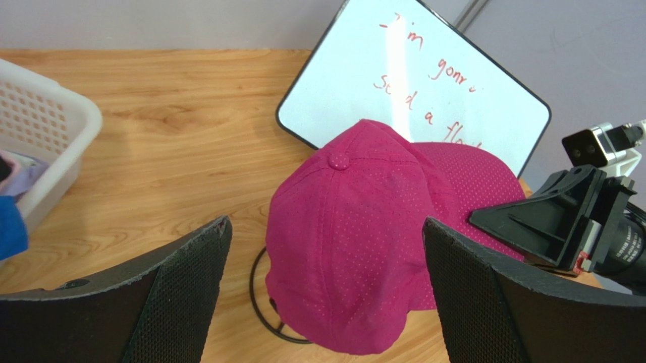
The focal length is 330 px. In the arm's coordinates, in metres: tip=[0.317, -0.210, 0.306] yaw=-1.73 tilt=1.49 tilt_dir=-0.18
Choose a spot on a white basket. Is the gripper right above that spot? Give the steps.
White basket: pixel (50, 119)
Spot straight below the gripper: (241, 338)
Error right in the image ≈ -0.250 m
Error up in the image ≈ 0.191 m
Image right, in the arm's axes = (cos(yaw), sin(yaw)) = (cos(-1.73), sin(-1.73)) = (-0.159, -0.987)
Image up, in the arm's axes = (-sin(yaw), cos(yaw)) = (0.987, -0.159)
Move = error right × image right + error up × image up = -0.250 × (-0.159, -0.987) + 0.191 × (0.987, -0.159) = (0.228, 0.216) m
Goal = tip + move = (0.317, -0.210) + (0.228, 0.216) = (0.545, 0.006) m
Length of the move = √(0.228² + 0.216²) = 0.314 m
Lined up (within 0.02 m)? 0.314 ≥ 0.02, so no
